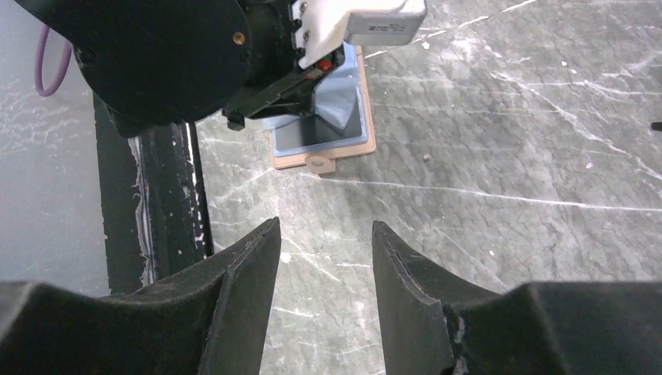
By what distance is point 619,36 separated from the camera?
291mm

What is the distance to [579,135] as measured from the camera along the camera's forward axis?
284 mm

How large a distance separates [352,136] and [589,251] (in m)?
0.22

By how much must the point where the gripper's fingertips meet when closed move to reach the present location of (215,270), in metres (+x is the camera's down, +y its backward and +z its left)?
(0.003, 0.061, 0.026)

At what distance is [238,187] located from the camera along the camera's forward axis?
1.130ft

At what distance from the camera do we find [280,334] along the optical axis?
12.14 inches

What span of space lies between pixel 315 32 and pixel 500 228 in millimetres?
216

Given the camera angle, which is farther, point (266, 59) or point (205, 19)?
point (266, 59)

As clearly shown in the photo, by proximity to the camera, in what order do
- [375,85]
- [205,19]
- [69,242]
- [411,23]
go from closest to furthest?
1. [205,19]
2. [411,23]
3. [375,85]
4. [69,242]

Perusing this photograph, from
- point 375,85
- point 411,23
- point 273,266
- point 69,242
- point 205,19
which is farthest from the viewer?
point 69,242

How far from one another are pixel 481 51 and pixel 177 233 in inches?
13.72

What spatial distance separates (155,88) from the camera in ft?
0.38

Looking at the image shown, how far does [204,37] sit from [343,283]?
0.24 m

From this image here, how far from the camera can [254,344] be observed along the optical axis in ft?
0.34

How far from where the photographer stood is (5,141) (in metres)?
0.42

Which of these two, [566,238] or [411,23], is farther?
[566,238]

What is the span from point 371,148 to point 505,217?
132mm

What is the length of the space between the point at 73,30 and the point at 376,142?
25.3cm

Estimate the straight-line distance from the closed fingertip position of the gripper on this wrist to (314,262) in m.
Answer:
0.17

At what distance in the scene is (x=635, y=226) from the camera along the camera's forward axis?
0.865 feet

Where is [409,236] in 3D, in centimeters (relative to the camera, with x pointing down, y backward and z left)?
(4.4, -29.9, -6.4)

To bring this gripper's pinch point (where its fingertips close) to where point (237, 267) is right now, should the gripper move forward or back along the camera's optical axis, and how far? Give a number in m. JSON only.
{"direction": "back", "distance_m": 0.059}

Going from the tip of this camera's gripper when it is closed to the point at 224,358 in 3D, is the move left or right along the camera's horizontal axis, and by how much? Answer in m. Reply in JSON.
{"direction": "left", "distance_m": 0.020}

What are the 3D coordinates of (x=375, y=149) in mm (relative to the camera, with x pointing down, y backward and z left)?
(-34, -320, -36)

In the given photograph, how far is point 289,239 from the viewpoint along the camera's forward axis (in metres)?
0.32

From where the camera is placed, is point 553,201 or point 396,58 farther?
point 396,58

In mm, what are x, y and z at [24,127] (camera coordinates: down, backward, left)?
(-73, -421, 392)
